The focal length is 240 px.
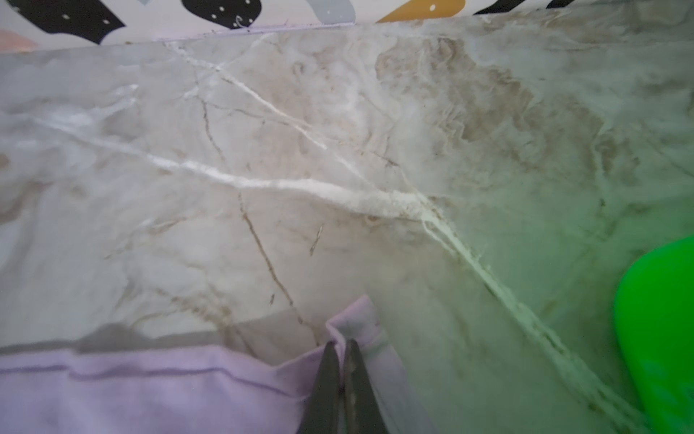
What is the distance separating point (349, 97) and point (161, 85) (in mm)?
110

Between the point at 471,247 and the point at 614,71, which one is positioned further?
the point at 614,71

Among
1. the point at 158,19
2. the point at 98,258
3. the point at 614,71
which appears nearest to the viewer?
the point at 98,258

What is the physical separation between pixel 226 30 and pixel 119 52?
0.07m

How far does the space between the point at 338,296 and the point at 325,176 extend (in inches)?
2.16

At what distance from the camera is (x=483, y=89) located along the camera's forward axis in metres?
0.14

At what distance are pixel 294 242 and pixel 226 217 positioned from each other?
0.04m

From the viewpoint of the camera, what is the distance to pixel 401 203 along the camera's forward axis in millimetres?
119

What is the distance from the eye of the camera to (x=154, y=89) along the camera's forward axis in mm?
141

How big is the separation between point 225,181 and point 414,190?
95 mm

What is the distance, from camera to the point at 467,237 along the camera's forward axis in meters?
0.11

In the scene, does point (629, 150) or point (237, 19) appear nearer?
point (629, 150)

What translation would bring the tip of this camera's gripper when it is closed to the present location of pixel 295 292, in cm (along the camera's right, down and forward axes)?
(-2.0, -1.8, 1.5)

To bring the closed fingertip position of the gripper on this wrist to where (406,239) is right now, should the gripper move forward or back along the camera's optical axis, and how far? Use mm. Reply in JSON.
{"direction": "forward", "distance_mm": 20}

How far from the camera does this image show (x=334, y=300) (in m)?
0.11

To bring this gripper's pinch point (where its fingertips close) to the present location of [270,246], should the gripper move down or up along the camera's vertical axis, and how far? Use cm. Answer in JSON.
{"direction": "up", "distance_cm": 3.6}

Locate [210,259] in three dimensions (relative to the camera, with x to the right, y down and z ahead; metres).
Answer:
(-0.062, 0.020, 0.114)

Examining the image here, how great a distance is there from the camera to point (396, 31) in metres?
0.15

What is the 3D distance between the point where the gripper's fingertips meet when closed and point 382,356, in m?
0.02

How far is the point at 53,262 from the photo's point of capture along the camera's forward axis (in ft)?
0.38

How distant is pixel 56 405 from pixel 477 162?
209mm

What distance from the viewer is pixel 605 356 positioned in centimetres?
9.9

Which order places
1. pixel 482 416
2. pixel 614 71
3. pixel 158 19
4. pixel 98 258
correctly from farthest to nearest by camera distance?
pixel 158 19, pixel 614 71, pixel 98 258, pixel 482 416

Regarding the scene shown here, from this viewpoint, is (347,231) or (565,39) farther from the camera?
(565,39)

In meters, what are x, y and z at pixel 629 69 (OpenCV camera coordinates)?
(0.162, -0.076, 0.136)

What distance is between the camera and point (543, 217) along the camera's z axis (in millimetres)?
115

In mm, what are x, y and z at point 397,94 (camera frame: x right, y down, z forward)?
(31, -63, 136)
